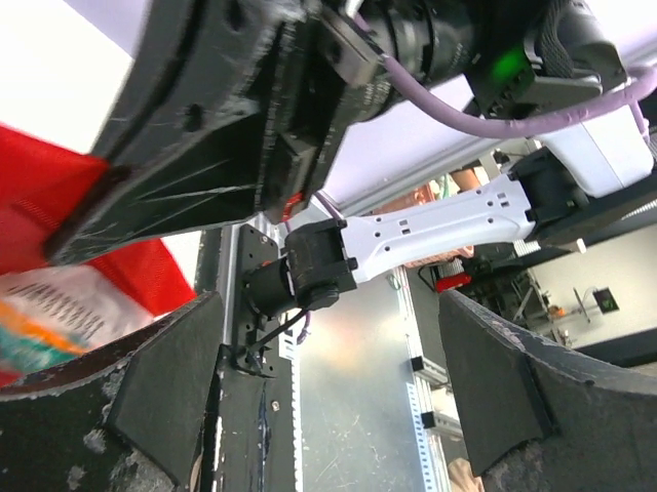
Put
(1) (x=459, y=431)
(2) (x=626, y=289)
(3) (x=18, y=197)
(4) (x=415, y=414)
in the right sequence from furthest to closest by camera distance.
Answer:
1. (2) (x=626, y=289)
2. (1) (x=459, y=431)
3. (4) (x=415, y=414)
4. (3) (x=18, y=197)

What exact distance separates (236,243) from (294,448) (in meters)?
0.257

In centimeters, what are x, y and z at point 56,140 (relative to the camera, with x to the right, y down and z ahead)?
(-25.7, -9.7, 36.6)

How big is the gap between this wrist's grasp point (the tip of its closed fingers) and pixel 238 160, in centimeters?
6.3

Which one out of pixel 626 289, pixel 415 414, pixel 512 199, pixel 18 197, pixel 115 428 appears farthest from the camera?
pixel 626 289

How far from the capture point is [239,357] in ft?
1.433

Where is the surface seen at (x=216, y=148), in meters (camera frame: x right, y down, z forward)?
(-0.044, -0.036, 0.148)

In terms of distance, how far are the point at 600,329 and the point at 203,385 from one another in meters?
4.593

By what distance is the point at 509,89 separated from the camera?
190 mm

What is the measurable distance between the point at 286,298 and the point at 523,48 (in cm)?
34.8

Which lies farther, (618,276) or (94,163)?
(618,276)

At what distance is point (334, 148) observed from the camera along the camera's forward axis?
0.147m

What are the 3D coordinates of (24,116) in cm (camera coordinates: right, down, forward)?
(-27.4, -11.4, 34.9)

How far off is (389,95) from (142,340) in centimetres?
12.8

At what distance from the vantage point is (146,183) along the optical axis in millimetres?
138

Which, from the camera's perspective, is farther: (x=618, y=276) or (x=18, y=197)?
(x=618, y=276)

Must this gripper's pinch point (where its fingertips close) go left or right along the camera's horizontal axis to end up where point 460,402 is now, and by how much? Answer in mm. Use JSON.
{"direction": "right", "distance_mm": 40}

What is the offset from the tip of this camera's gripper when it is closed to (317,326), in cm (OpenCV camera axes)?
(-2.3, 10.3, 45.4)

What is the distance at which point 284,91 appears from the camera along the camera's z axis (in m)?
0.121

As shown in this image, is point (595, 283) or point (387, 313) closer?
point (387, 313)

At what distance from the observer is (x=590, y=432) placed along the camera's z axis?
0.060 metres

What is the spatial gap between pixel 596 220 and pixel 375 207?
449 mm

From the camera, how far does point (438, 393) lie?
854 millimetres

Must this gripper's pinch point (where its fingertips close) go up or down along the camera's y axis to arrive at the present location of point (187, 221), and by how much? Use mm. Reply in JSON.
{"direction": "up", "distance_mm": 29}

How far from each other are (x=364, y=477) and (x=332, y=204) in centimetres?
48.2

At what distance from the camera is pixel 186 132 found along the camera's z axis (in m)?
0.121

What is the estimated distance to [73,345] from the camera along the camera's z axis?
160 millimetres
